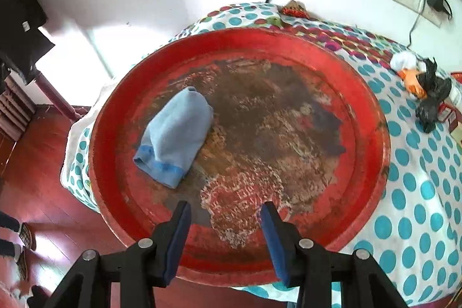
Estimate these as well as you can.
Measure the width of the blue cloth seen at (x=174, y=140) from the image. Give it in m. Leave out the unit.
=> 0.059
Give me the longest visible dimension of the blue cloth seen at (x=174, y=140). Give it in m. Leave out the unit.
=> 0.096
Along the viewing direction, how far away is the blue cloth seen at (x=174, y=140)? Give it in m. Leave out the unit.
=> 0.184
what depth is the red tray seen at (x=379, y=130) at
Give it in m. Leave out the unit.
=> 0.151
